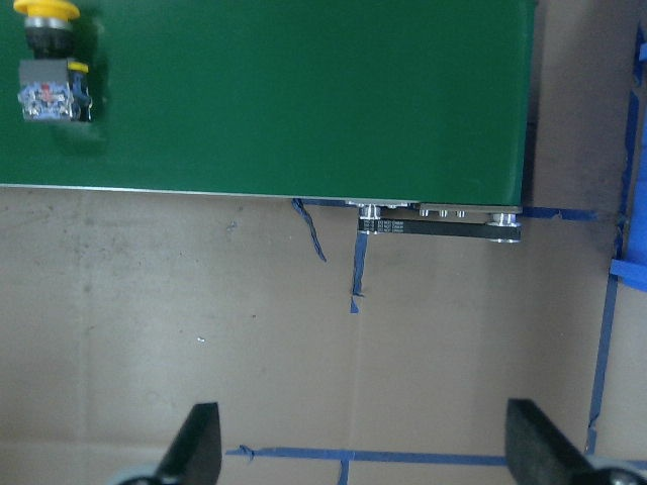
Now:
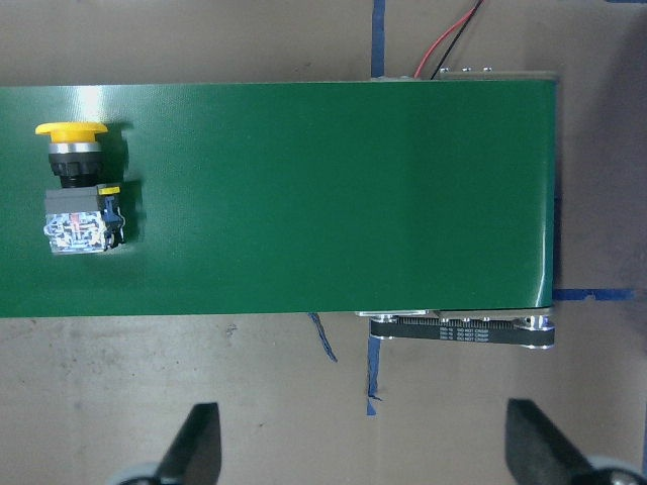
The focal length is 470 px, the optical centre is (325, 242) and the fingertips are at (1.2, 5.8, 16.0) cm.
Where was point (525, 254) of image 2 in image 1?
[500, 150]
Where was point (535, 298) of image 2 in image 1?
[506, 195]
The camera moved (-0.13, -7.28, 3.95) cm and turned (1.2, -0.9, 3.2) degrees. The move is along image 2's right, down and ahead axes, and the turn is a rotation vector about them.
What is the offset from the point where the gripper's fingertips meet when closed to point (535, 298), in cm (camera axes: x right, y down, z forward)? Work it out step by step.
In image 1: (506, 195)
Lens distortion: small
Corrected for the turn = (506, 195) rotated by (-1.2, 0.9, -3.2) degrees = (511, 194)
Disparity in y = 194 − 298 = -104 px
Pixels from centre = 194 − 242 = -48 px
Depth = (focal length × move down − pixels from centre × move ahead) ÷ disparity = (470 × (-7.28) − (-48) × 3.95) ÷ (-104) = (-3421.6 − (-189.6)) ÷ (-104) = -3232 ÷ (-104) = 31.1 cm
Right of the camera = (x − centre x) × depth ÷ focal length = (535 − 325) × 31.1 ÷ 470 = 13.9 cm
Down from the camera = (y − centre y) × depth ÷ focal length = (298 − 242) × 31.1 ÷ 470 = 3.7 cm
Offset = (right, down, depth) − fingertips = (13.9, 3.7, 31.1) − (1.2, 5.8, 16.0) = (12.7, -2.1, 15.1) cm
Is that point where the fingertips would close? no
